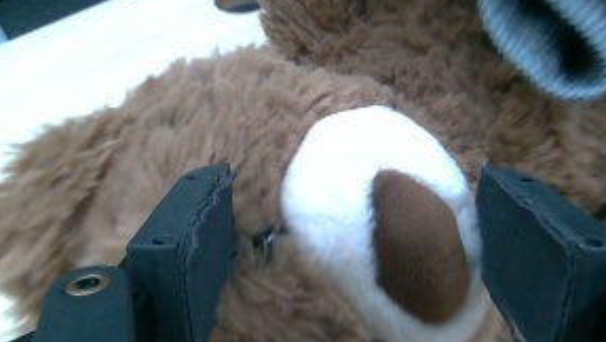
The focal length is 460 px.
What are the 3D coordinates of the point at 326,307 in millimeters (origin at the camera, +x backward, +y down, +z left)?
(-114, 34, -6)

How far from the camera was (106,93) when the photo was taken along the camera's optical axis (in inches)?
11.98

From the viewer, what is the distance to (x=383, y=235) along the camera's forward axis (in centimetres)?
11.0

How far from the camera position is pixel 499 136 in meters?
0.150

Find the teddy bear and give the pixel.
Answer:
(216, 136)

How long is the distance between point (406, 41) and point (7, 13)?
193.4cm

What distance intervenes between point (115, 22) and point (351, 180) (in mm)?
322

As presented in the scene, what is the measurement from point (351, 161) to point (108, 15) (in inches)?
13.03

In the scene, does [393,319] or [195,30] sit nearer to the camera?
[393,319]

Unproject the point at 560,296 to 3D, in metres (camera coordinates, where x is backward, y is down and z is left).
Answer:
(-0.067, 0.019, -0.038)

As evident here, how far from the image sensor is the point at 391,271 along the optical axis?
0.362ft

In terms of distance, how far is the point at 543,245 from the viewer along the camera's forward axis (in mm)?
72

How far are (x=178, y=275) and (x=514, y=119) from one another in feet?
0.406

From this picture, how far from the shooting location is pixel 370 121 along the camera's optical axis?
0.124 m

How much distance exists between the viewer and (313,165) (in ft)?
0.388

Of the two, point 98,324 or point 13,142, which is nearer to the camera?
point 98,324

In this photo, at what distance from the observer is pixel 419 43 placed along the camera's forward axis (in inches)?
6.18

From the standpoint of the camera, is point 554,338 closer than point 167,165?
Yes
